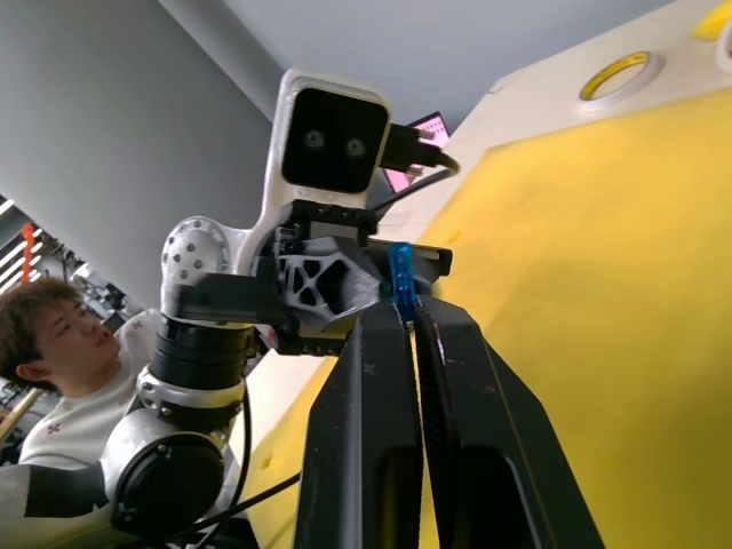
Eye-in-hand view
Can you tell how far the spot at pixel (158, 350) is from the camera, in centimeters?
approx. 27.5 cm
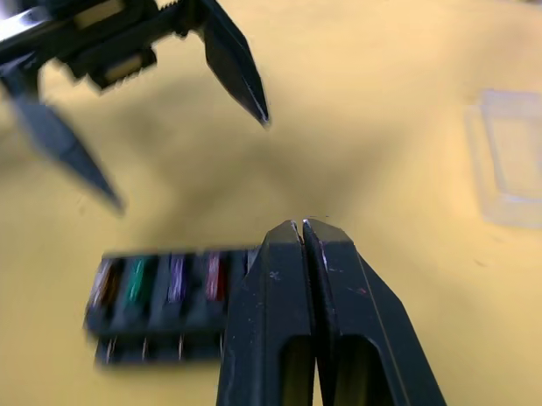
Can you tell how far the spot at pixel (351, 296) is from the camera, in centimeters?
approx. 6.4 cm
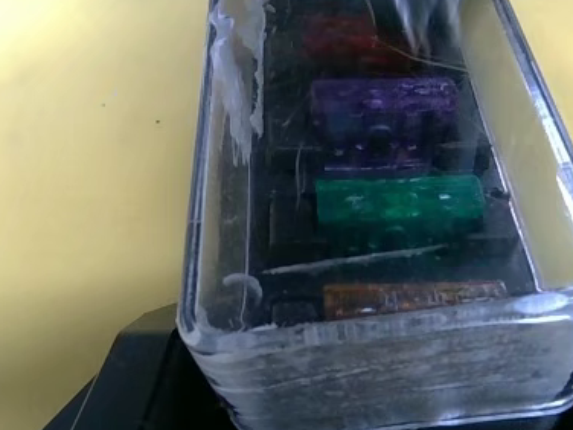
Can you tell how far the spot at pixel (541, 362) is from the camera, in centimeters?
approx. 5.9 cm
